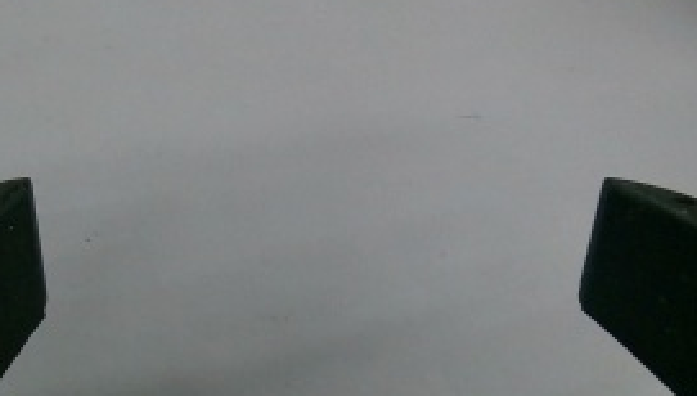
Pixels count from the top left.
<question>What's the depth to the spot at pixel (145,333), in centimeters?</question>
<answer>11.9 centimeters</answer>
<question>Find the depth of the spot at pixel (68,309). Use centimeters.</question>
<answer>11.7 centimeters</answer>
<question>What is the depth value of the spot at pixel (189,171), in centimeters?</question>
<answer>14.1 centimeters</answer>
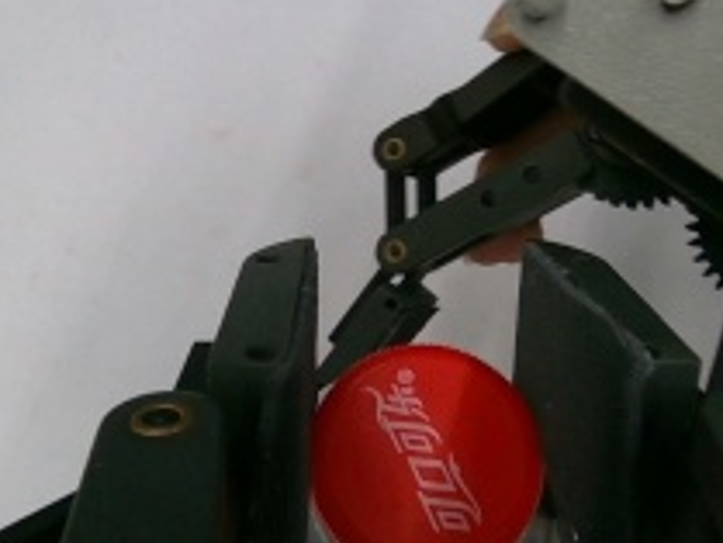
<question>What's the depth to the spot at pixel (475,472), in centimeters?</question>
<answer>9.6 centimeters</answer>
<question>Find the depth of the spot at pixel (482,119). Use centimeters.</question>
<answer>16.0 centimeters</answer>
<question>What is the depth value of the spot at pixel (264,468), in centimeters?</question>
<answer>8.2 centimeters</answer>
